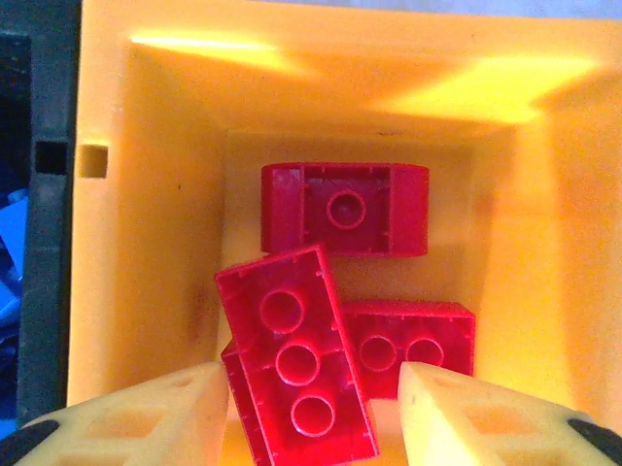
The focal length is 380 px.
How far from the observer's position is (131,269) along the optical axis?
83 mm

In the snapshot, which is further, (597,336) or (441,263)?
(441,263)

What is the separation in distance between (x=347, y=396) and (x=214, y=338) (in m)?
0.06

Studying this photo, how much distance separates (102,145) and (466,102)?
90mm

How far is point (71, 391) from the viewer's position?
79 mm

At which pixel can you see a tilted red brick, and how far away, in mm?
[296,359], 113 mm

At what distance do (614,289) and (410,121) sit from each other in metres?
0.07

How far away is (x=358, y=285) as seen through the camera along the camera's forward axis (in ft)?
0.50

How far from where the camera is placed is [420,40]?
3.00 inches

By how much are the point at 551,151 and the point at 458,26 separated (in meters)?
0.05

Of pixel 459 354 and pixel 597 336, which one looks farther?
pixel 459 354

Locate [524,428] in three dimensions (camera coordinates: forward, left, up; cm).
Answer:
(6.6, -3.7, -3.4)

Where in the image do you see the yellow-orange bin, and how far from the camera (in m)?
(146, 243), 0.089 m

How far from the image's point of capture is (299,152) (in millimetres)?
149

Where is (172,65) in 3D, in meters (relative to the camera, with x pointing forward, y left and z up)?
(0.084, 0.031, 0.038)

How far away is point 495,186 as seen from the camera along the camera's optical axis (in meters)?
0.13

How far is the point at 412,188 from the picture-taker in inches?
5.14

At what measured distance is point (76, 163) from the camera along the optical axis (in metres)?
0.08

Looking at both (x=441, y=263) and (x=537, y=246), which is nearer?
(x=537, y=246)
